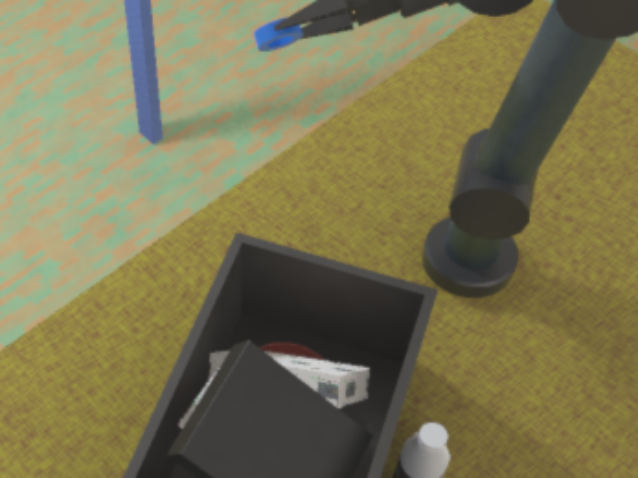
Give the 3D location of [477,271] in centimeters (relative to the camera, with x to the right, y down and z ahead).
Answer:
(21.7, 4.6, 137.0)

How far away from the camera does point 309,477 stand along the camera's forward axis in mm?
1026

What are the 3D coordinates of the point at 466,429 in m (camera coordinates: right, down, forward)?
(0.188, 0.247, 1.258)

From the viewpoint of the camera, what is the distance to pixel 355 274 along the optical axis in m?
1.185

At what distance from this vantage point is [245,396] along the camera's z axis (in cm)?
101.1

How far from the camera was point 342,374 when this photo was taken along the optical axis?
3.611ft

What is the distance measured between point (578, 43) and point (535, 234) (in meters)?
0.464

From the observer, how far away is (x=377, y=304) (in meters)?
1.219

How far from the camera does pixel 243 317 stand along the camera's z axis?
4.370 feet

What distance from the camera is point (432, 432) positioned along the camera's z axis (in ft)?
3.492

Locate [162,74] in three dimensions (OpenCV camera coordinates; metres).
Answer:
(-0.420, -0.446, 2.541)

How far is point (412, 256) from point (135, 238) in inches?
37.96

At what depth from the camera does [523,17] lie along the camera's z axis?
1.756 m

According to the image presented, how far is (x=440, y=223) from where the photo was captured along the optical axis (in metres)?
1.418
